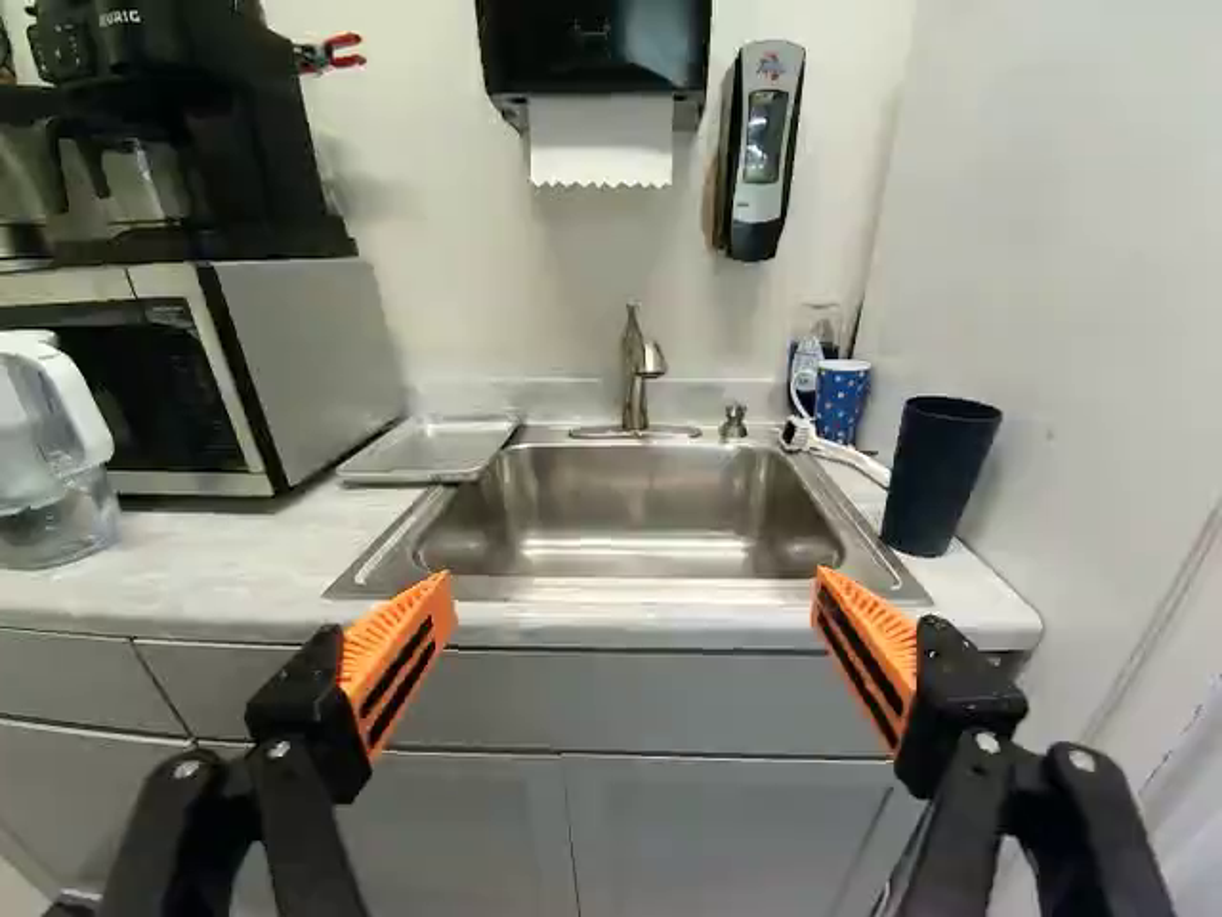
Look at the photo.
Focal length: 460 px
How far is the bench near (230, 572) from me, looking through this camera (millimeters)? 519 mm.
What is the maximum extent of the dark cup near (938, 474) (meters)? 0.185 m.
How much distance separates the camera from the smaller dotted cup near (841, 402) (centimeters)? 78.8 cm.
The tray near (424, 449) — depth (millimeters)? 826 mm.
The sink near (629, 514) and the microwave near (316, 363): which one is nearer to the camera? The microwave.
